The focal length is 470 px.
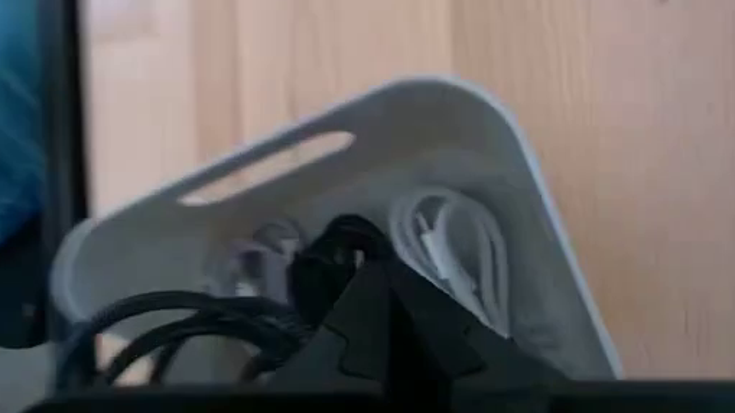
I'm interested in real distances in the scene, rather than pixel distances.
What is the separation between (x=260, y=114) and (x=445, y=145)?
0.08 metres

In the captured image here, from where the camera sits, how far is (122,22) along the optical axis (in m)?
0.23

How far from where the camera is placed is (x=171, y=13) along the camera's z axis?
0.22m

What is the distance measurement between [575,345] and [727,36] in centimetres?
11.2

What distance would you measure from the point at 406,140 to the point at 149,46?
141 millimetres

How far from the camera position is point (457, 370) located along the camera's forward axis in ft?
0.20

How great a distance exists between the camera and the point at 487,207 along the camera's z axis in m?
0.17

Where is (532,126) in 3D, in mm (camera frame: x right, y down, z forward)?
(60, -29, 174)

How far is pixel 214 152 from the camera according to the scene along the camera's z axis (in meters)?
0.21

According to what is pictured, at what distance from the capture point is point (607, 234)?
0.552 feet

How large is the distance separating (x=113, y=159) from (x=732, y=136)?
258 millimetres

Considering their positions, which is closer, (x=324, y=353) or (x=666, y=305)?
(x=324, y=353)

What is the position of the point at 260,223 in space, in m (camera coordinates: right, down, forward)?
(-0.046, 0.007, 0.199)

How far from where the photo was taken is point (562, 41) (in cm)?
17.0

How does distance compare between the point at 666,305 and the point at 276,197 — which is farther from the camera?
the point at 276,197

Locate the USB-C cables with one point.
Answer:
(439, 243)

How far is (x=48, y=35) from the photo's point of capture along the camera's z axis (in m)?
0.24
